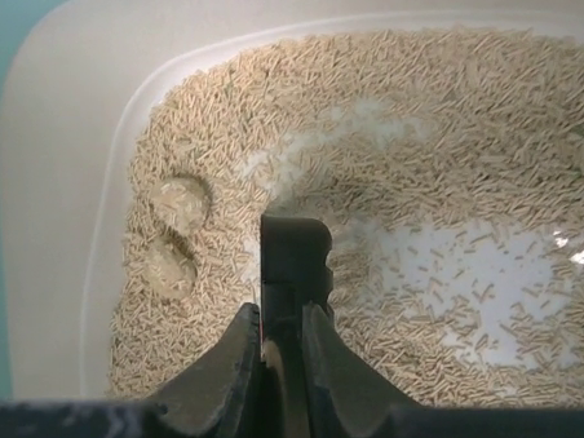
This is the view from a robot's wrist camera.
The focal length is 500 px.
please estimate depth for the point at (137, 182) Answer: Approx. 31.0 centimeters.
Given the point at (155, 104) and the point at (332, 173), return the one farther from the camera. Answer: The point at (155, 104).
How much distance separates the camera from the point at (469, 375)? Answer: Approx. 24.1 centimeters.
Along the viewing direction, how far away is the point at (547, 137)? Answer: Approx. 21.1 centimeters.
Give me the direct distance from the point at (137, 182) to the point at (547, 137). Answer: Approx. 22.4 centimeters.
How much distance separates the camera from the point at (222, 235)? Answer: Approx. 29.4 centimeters.
